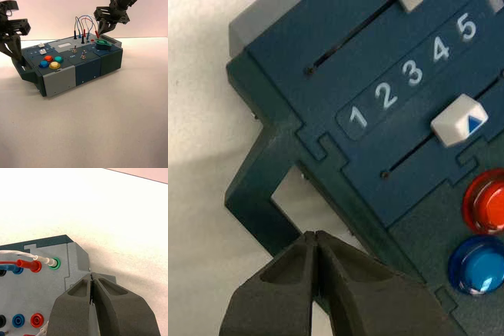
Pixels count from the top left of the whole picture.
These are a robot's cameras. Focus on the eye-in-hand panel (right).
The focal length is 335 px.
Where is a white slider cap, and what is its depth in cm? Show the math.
Pixel: (458, 121)
Endpoints: (446, 107), (470, 134)
Apparent span = √((470 − 446)² + (134 − 107)²) = 36 px
Real span ≈ 1.5 cm
Depth = focal length × real span / apparent span = 335 × 1.5 / 36 = 14.0 cm
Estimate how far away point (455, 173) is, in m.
0.151
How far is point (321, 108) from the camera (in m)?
0.135
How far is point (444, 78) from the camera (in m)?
0.141
